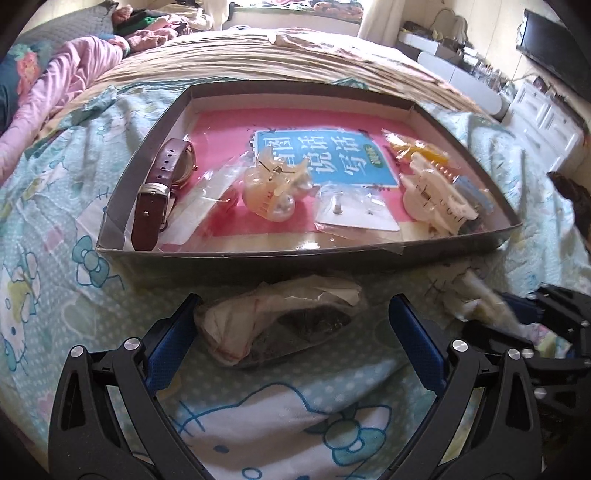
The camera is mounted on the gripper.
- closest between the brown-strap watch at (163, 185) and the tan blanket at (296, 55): The brown-strap watch.
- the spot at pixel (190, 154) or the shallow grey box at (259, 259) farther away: The spot at pixel (190, 154).
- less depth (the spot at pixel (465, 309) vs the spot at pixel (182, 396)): The spot at pixel (182, 396).
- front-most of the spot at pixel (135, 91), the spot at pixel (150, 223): The spot at pixel (150, 223).
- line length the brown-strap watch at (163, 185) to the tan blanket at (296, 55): 593 mm.
